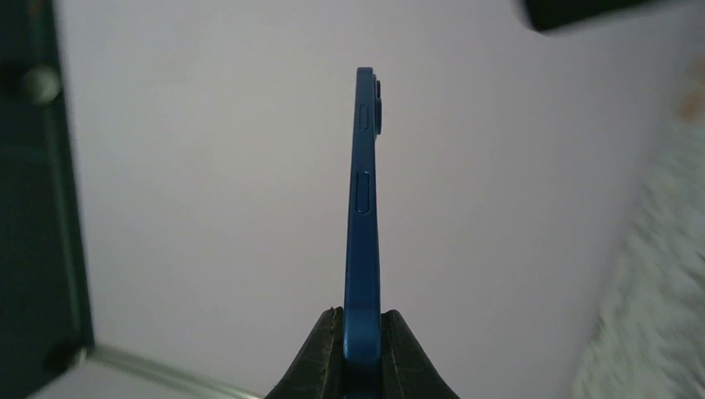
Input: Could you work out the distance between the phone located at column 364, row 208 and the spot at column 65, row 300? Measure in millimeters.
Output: ~2376 millimeters.
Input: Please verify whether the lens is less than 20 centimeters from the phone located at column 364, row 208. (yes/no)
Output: Yes.
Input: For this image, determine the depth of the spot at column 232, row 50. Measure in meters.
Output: ~0.538 meters.
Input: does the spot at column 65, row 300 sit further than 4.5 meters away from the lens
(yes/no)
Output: No.
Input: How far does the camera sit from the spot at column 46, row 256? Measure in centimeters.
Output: ~172.0 centimeters.
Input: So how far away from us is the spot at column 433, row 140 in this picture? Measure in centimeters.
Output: ~51.0 centimeters.
